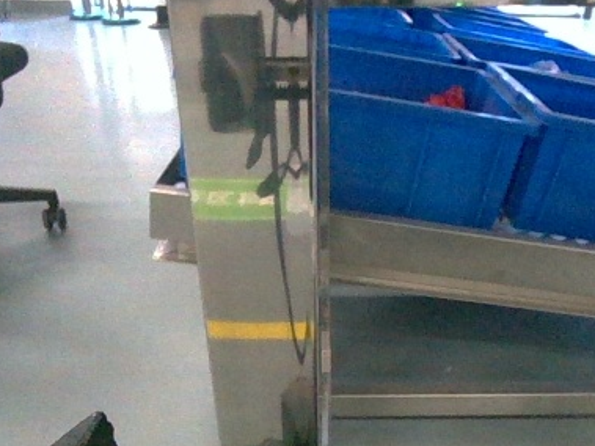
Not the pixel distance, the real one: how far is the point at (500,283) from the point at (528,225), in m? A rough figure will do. 0.10 m
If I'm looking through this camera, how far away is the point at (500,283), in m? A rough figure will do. 0.88 m
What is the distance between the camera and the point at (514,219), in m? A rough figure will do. 0.91 m
